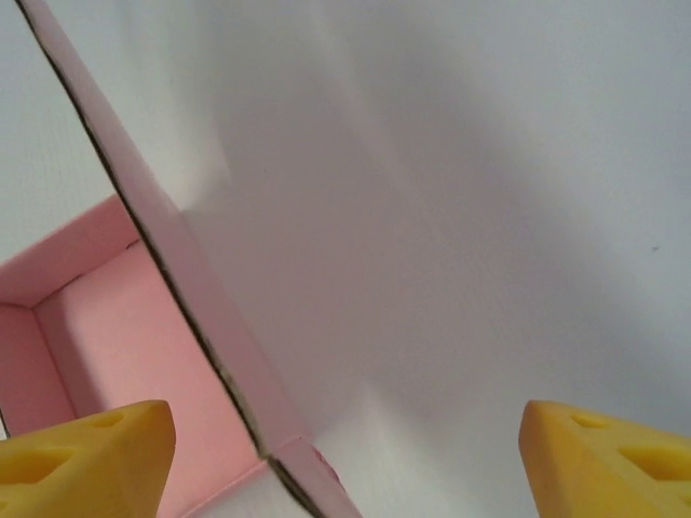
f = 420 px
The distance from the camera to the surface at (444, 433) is 0.199 m.
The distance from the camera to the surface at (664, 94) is 0.244 m.
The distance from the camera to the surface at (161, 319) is 0.229 m.
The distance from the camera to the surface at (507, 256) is 0.223 m.
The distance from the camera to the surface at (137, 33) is 0.297 m.
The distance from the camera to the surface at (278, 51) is 0.281 m.
